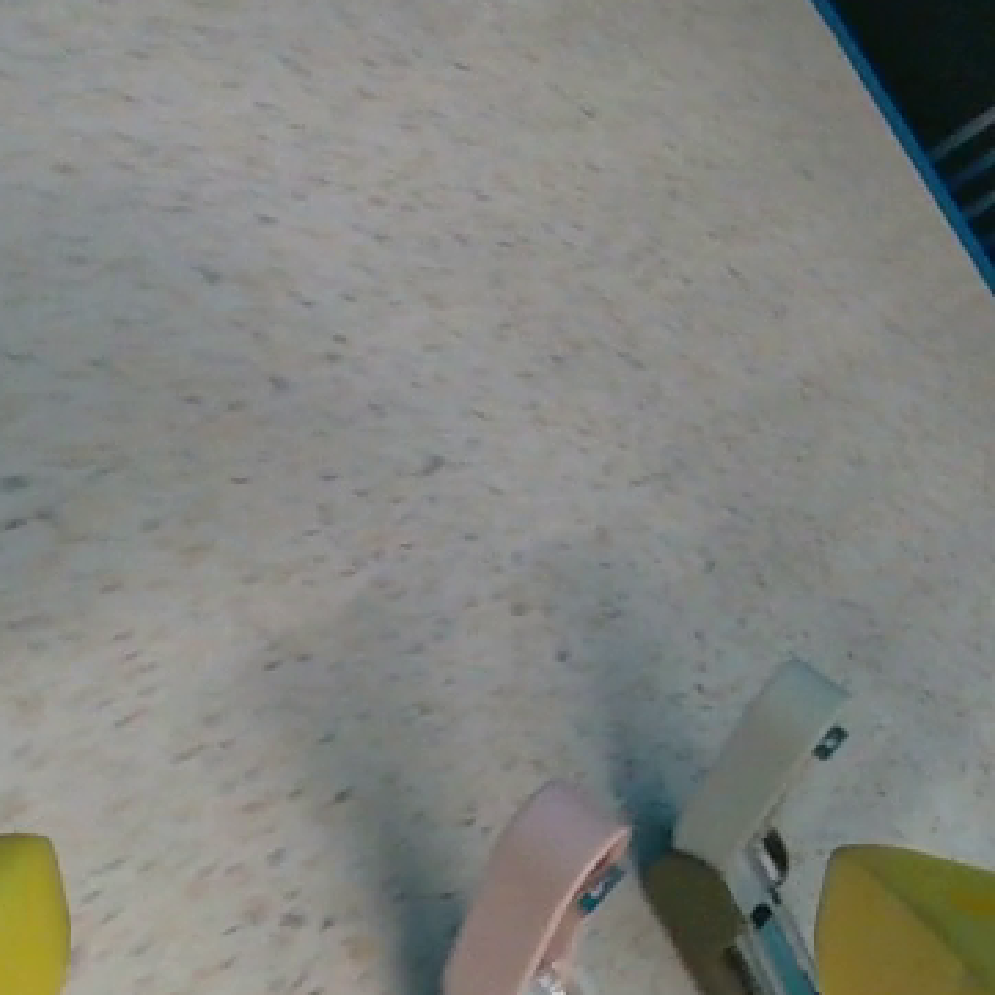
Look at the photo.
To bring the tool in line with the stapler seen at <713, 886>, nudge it right.
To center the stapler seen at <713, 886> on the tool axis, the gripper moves 2.6 inches right and 4.8 inches down.
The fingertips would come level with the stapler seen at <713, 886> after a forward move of 4.6 inches.
